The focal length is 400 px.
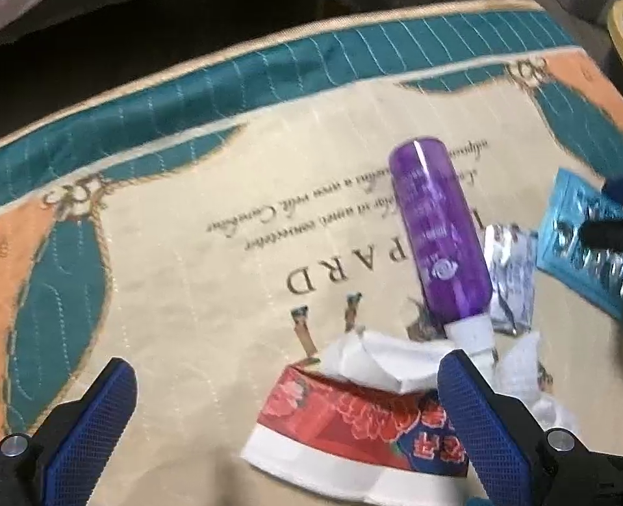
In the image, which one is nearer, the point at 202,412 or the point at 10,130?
the point at 202,412

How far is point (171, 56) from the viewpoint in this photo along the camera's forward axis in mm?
562

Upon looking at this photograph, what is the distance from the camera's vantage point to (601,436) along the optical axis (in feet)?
0.530

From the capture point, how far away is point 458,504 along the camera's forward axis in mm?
141

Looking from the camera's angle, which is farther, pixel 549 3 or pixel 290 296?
pixel 549 3

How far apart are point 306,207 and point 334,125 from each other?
0.188 feet

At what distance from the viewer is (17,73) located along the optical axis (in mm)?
570

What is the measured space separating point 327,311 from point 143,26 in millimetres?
672

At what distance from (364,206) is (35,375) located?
204mm

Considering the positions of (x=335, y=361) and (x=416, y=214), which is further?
(x=416, y=214)

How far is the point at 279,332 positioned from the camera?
18.7 cm

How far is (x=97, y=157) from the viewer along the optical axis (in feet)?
0.715

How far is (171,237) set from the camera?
204 mm

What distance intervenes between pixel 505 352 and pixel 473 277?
47 mm

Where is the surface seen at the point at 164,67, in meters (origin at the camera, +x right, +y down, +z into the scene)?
(-0.229, -0.295, 0.553)

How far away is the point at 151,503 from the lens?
0.153 meters

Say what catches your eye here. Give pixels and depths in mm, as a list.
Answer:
- crushed paper cup (353, 425): 154 mm

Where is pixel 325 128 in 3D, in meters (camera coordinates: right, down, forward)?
(0.009, -0.073, 0.228)
